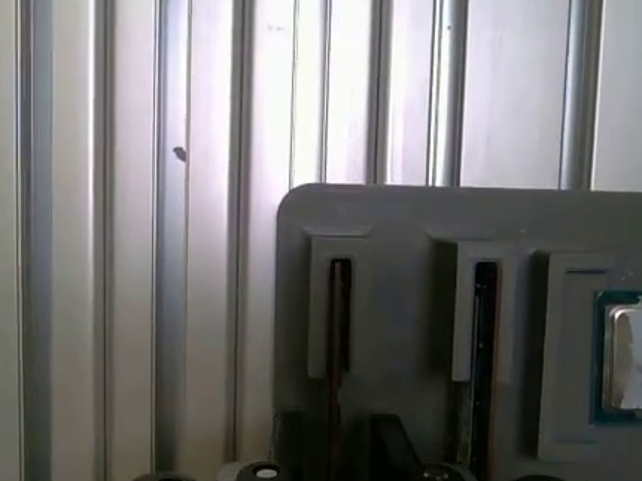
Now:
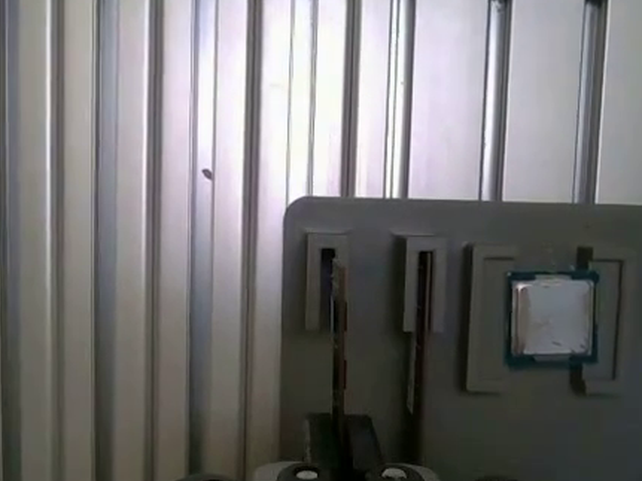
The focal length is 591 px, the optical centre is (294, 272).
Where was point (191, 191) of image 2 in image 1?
[157, 173]
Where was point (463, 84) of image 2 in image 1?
[536, 28]
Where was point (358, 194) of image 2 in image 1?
[390, 180]
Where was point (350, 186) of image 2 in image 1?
[379, 169]
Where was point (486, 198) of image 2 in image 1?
[567, 187]
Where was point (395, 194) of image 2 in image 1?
[439, 180]
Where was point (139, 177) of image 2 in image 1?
[87, 156]
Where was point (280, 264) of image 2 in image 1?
[274, 277]
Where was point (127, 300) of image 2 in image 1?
[71, 323]
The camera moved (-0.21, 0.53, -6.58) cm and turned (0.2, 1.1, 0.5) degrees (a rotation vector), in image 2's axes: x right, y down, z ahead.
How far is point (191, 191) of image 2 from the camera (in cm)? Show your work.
Same point in image 1: (157, 173)
Lens distortion: small
With the camera's turn undone = (157, 173) rotated by (-0.2, -1.1, -0.5) degrees = (144, 176)
Shift in x = 144 − 191 = -47 px
Pixels from centre = 144 − 294 = -150 px
Depth = (focal length × move right − pixels from centre × move ahead) / shift = (591 × (-0.21) − (-150) × (-6.58)) / (-47) = (-124.11 − 987) / (-47) = -1111.11 / (-47) = 23.6 cm
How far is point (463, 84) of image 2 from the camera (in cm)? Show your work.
Same point in image 1: (536, 28)
Lens distortion: small
With the camera's turn undone = (536, 28) rotated by (-0.2, -1.1, -0.5) degrees = (520, 30)
Shift in x = 520 − 463 = 57 px
Pixels from centre = 520 − 294 = 226 px
Depth = (focal length × move right − pixels from centre × move ahead) / shift = (591 × (-0.21) − 226 × (-6.58)) / 57 = (-124.11 − (-1487.08)) / 57 = 1362.97 / 57 = 23.9 cm
